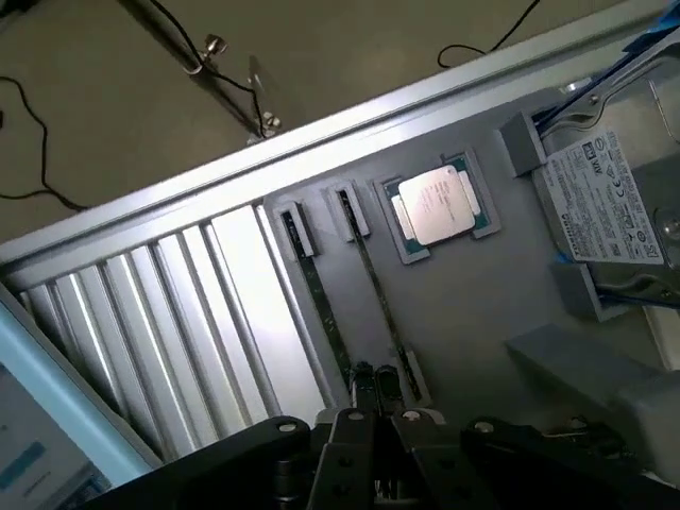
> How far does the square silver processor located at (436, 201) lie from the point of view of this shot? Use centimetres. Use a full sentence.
The range from the camera to the square silver processor located at (436, 201) is 25.6 cm.
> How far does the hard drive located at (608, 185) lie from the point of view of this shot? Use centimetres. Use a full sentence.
The range from the camera to the hard drive located at (608, 185) is 18.6 cm.
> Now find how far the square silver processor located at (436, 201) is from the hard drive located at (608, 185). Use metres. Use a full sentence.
A string stretched from the hard drive located at (608, 185) to the square silver processor located at (436, 201) would measure 0.093 m.
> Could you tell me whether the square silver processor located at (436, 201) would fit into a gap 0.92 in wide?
nope
